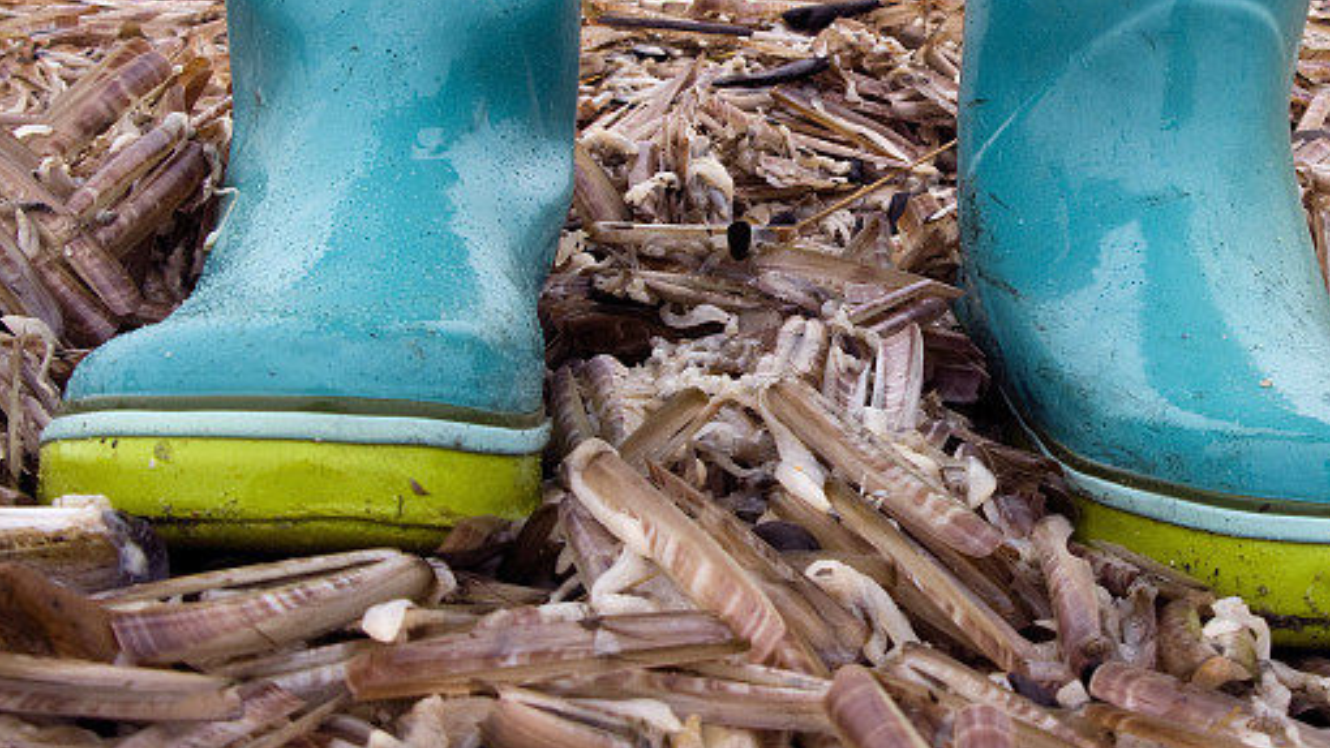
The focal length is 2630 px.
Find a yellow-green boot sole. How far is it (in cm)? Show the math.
Pixel: (288, 488)
Edges: (43, 478), (533, 499)
Span in pixels = sqrt((533 - 43)^2 + (499 - 478)^2) = 490 px
Actual span ≈ 12.3 cm
Depth = focal length * actual span / span in pixels = 2630 * 12.3 / 490 = 66.0 cm
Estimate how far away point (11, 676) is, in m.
0.593
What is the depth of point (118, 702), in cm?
59.6
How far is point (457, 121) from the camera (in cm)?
80.7
